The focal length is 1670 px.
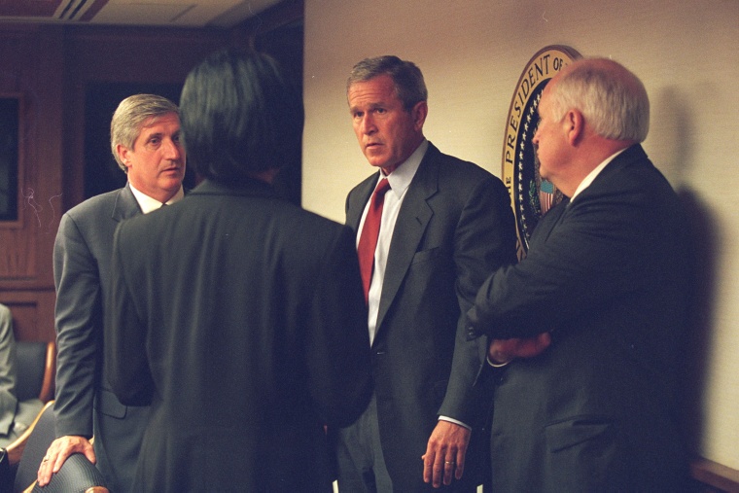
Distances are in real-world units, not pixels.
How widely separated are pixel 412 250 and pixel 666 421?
3.45 ft

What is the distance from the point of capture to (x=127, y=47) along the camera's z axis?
13.0 metres

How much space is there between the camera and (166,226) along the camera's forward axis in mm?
2715

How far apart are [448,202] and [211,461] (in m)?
1.87

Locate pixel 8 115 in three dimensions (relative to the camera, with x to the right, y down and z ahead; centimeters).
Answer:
(-271, -98, 1251)

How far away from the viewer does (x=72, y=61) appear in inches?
507

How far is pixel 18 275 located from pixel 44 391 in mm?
2888

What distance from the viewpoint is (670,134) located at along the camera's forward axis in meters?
4.19

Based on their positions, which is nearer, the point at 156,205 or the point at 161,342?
the point at 161,342

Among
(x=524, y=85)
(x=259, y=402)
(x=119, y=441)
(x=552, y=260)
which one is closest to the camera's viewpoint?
(x=259, y=402)

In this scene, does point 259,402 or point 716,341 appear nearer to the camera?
point 259,402

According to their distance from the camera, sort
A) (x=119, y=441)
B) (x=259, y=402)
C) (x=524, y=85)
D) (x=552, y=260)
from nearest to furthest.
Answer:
(x=259, y=402)
(x=552, y=260)
(x=119, y=441)
(x=524, y=85)

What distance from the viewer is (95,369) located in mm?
4096

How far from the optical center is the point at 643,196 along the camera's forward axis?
3513mm

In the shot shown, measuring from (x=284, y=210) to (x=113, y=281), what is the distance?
0.34 meters

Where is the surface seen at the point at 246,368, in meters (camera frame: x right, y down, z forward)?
(-0.20, 0.19, 2.67)

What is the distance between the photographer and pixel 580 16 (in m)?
4.98

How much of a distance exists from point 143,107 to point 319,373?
81.9 inches

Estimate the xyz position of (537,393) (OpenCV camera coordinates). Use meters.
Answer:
(0.38, 0.33, 3.78)

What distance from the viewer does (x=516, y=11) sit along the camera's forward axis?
226 inches

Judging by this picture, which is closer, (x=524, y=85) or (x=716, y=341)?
(x=716, y=341)

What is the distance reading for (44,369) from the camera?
9.78 m

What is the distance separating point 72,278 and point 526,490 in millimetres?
1215
